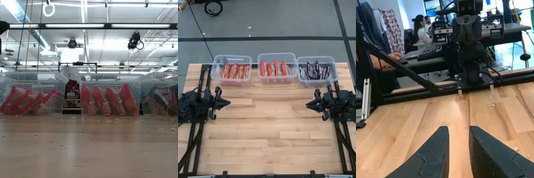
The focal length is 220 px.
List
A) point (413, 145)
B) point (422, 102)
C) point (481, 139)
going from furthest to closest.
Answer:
point (422, 102)
point (413, 145)
point (481, 139)

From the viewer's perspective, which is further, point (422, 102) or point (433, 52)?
point (433, 52)

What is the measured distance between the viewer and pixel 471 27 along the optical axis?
53.8 cm

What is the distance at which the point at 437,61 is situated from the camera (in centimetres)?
114.2

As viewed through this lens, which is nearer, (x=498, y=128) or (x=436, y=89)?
(x=498, y=128)

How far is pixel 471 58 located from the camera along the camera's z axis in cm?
71.9

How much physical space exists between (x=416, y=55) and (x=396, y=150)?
86.7 cm

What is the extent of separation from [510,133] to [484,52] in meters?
0.335

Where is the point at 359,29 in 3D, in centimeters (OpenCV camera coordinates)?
(-28.2, -19.6, 71.3)

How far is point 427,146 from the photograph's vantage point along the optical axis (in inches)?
3.17

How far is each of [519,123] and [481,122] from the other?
0.293ft

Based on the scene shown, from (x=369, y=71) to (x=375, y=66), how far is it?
0.253 feet

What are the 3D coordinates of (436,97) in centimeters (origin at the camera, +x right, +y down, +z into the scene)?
(-2.9, 3.0, 78.6)

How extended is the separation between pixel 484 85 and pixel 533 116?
0.846ft

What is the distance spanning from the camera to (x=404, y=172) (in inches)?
2.37

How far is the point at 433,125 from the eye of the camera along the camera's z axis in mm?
570

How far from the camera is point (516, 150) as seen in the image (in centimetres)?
39.9

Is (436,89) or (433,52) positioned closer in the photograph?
(436,89)

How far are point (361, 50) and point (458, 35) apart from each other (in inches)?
14.47

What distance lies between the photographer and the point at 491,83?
742 mm

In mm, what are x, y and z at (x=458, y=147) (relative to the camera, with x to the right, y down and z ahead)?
(27, 121, 442)

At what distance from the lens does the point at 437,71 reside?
1.165 metres

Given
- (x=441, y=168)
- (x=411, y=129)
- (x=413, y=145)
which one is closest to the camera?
(x=441, y=168)
